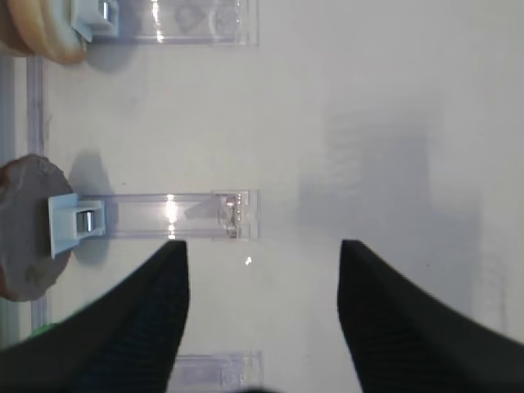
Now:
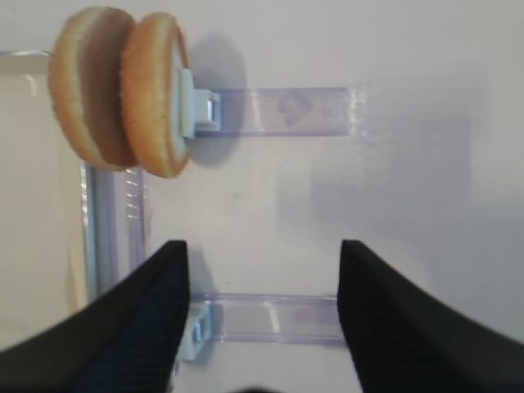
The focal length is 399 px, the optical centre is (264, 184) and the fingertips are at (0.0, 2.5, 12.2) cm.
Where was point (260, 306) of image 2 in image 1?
[153, 204]
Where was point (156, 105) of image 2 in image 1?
out of view
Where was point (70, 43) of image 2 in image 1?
out of view
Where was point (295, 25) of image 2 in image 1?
out of view
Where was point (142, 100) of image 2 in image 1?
out of view
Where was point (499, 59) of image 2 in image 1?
out of view
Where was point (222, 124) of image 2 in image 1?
[120, 32]
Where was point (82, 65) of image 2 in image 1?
out of view
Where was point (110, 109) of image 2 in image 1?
out of view
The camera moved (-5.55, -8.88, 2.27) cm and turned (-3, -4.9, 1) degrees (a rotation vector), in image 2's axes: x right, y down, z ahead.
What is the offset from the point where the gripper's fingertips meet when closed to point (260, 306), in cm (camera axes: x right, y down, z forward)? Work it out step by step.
Match in image 1: (153, 204)
Lens distortion: small
Without the rotation = (153, 204) rotated by (3, 4.9, -1) degrees = (189, 184)
Shift in y = 184 − 306 = -122 px
Pixels from centre = 184 − 184 = 0 px
Depth = (focal length × move down − pixels from centre × move ahead) ÷ shift = (399 × (-8.88) − 0 × 2.27) ÷ (-122) = (-3543.12 − 0) ÷ (-122) = -3543.12 ÷ (-122) = 29.0 cm
Right of the camera = (x − centre x) × depth ÷ focal length = (260 − 264) × 29.0 ÷ 399 = -0.3 cm
Down from the camera = (y − centre y) × depth ÷ focal length = (306 − 184) × 29.0 ÷ 399 = 8.9 cm
From the fingertips = (right, down, depth) − fingertips = (-0.3, 8.9, 29.0) − (0.0, 2.5, 12.2) = (-0.3, 6.4, 16.8) cm
Is that point where the fingertips would close? no
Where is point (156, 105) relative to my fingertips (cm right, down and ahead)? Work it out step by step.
Match in image 1: out of view, so can't triangulate
Depth ≈ 19.6 cm
Right of the camera = (x − centre x) × depth ÷ focal length = (156 − 264) × 19.6 ÷ 399 = -5.3 cm
Down from the camera = (y − centre y) × depth ÷ focal length = (105 − 184) × 19.6 ÷ 399 = -3.9 cm
From the fingertips = (right, down, depth) − fingertips = (-5.3, -3.9, 19.6) − (0.0, 2.5, 12.2) = (-5.3, -6.4, 7.4) cm
Is that point where the fingertips would close? no
